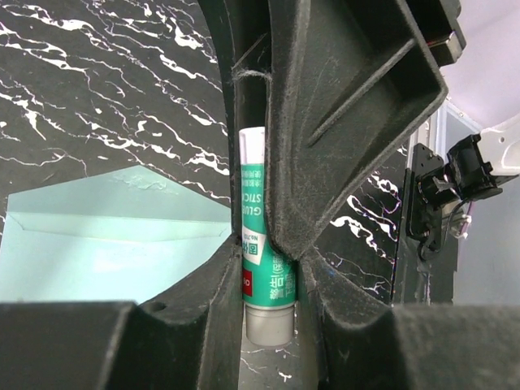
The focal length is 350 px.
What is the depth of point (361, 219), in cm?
52.6
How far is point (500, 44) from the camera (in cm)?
65.6
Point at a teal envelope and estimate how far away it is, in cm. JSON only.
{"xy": [110, 233], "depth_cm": 35.4}
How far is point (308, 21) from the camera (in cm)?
10.4
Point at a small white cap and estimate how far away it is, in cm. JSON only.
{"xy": [268, 322], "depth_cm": 11.8}
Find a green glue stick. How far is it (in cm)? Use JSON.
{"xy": [268, 268], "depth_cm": 11.6}
